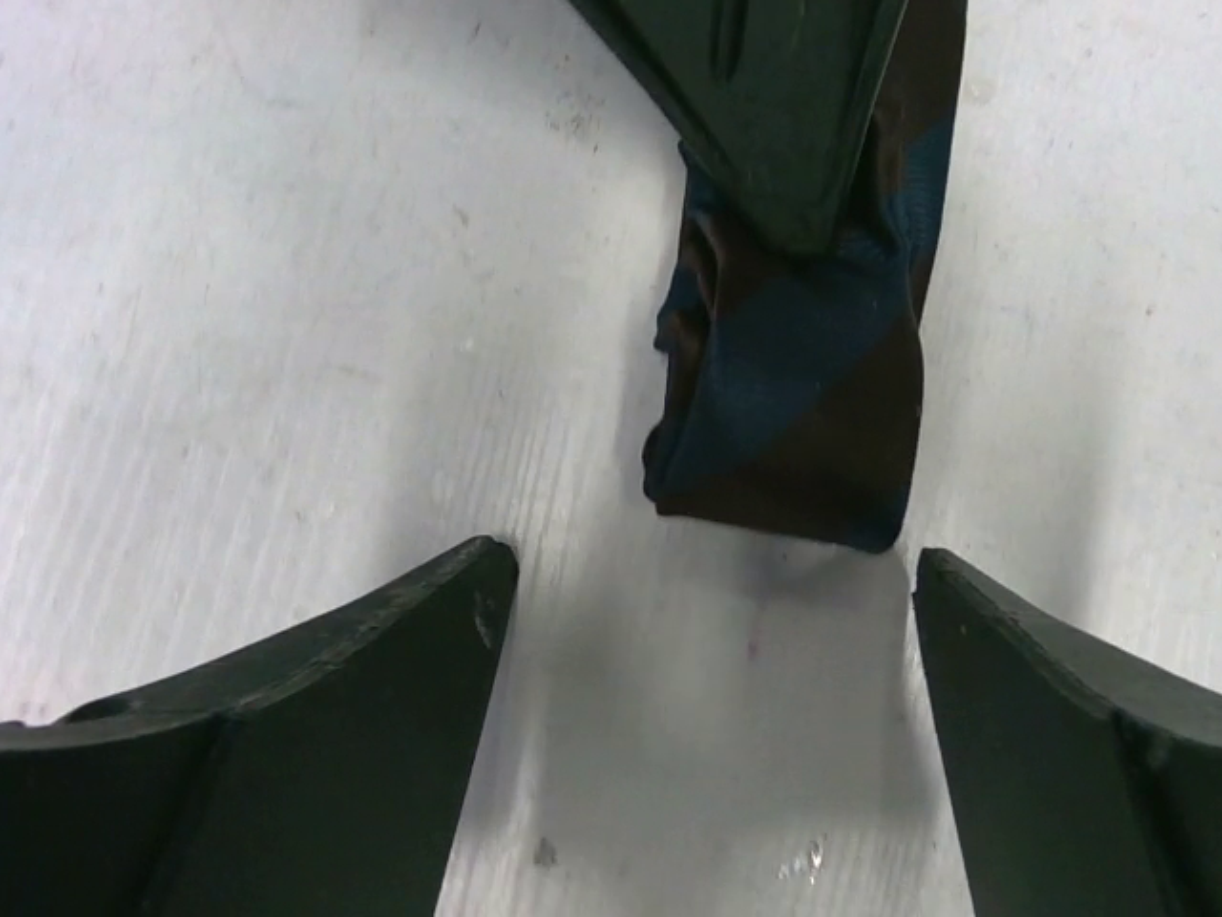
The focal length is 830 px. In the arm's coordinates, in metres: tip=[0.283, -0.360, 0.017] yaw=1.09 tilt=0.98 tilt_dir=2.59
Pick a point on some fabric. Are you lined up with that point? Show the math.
Fabric: at (783, 438)
Where the gripper would land, going straight down: (705, 562)
Offset right in the picture ≈ 0.010 m
Offset up in the picture ≈ 0.020 m
Picture right, in the arm's axes = (cos(yaw), sin(yaw)) = (cos(1.09), sin(1.09)) = (0.462, 0.887)
Picture up, in the arm's axes = (-sin(yaw), cos(yaw)) = (-0.887, 0.462)
Move = offset right · picture right + offset up · picture up = 0.010 · (0.462, 0.887) + 0.020 · (-0.887, 0.462) = (-0.013, 0.018) m
Target = tip + move = (0.283, -0.360) + (-0.013, 0.018) = (0.270, -0.342) m
Length of the move = √((-0.013)² + 0.018²) = 0.022 m
Lined up (within 0.02 m)? 0.022 ≥ 0.02, so no
